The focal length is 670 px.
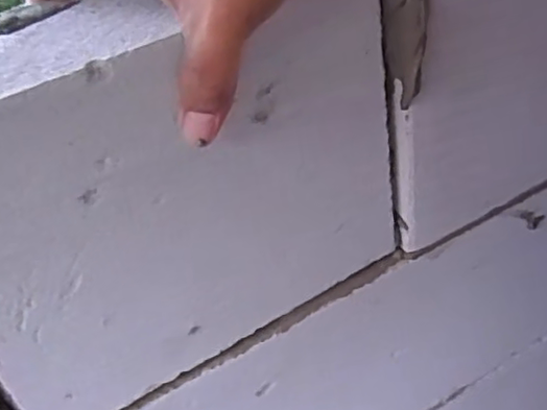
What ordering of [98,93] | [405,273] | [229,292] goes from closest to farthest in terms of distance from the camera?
[98,93] < [229,292] < [405,273]

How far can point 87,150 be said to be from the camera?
0.974ft

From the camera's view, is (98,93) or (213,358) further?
(213,358)

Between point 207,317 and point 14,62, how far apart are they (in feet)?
0.566

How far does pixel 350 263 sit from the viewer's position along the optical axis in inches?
17.01

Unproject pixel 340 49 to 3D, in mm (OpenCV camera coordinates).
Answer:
(35, -80, 341)

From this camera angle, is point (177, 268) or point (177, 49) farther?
point (177, 268)

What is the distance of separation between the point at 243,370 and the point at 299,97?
0.180 metres

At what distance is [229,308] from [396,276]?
0.123m

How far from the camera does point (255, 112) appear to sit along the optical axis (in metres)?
0.334

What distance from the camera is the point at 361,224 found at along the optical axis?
41.8 cm

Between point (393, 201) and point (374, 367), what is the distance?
14.7 centimetres

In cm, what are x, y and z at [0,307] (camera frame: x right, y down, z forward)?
(-12.4, 4.7, 31.3)

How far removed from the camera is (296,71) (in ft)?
1.096

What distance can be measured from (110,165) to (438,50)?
185 millimetres

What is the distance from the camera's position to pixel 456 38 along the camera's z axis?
0.362m

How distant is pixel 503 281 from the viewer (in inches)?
20.77

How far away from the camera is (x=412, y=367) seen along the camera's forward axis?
1.750 ft

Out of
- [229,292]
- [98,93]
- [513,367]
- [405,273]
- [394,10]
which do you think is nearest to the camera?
[98,93]

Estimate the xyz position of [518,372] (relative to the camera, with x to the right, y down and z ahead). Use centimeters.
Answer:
(23.6, 16.2, 62.8)

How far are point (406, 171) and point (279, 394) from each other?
0.175 meters

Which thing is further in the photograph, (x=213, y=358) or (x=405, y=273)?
(x=405, y=273)

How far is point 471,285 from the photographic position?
50.6 cm
